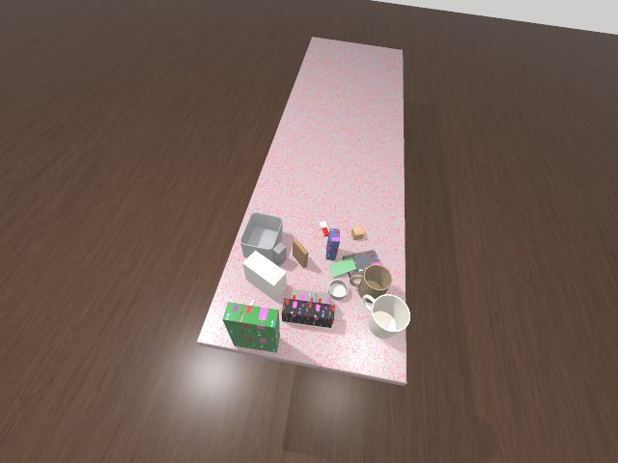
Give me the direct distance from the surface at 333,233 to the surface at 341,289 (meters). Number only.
0.166
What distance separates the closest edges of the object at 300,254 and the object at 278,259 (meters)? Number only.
0.026
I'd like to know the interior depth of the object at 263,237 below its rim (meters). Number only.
0.074
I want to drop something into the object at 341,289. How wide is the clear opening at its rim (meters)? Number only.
0.052
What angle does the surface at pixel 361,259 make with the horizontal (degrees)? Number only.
0
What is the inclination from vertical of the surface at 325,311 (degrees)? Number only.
90
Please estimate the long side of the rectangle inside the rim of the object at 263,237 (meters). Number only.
0.118
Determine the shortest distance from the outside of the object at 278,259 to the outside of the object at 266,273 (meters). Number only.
0.040
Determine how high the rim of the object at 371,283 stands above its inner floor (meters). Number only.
0.087
